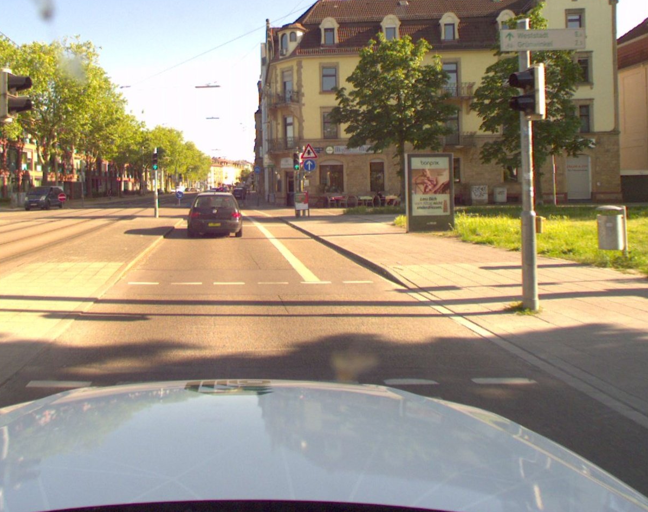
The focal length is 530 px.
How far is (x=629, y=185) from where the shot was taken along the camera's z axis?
43063 mm

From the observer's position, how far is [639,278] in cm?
881

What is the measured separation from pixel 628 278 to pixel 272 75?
38976 mm

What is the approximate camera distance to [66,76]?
42755 millimetres

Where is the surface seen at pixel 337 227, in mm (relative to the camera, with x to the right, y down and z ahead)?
(298, -1015, 19165)

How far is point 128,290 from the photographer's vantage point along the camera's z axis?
25.3 feet

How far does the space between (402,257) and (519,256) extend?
219 centimetres

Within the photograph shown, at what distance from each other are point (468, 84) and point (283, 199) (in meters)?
16.1

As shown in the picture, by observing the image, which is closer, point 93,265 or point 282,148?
point 93,265

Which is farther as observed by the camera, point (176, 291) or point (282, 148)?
point (282, 148)

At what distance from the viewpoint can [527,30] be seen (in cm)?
652

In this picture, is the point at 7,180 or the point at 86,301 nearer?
the point at 86,301

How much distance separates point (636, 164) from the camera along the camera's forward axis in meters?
51.1

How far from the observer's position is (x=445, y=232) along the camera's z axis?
15889mm

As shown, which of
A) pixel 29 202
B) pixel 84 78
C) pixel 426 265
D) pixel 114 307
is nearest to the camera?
pixel 114 307

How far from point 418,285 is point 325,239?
21.8 ft

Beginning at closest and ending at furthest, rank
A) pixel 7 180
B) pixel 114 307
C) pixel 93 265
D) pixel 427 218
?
1. pixel 114 307
2. pixel 93 265
3. pixel 427 218
4. pixel 7 180

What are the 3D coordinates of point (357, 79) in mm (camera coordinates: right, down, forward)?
(1523, -8657, 26015)

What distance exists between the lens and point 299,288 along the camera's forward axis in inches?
328

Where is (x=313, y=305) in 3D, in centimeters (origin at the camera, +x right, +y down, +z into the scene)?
(-21, 62, 721)

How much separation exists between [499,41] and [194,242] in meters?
10.3

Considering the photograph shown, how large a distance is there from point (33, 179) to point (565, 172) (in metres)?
54.8

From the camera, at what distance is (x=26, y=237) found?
15.6m
